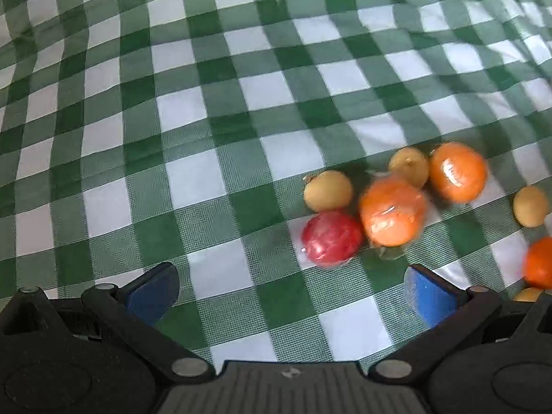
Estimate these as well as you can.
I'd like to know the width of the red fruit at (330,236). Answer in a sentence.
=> A grasp on the red fruit at (330,236) requires a jaw opening of about 3.2cm.
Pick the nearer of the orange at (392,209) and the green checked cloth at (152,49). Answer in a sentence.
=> Between the orange at (392,209) and the green checked cloth at (152,49), the one closer to the camera is the orange.
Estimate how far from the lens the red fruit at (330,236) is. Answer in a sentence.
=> The estimated depth of the red fruit at (330,236) from the camera is 17.7cm.
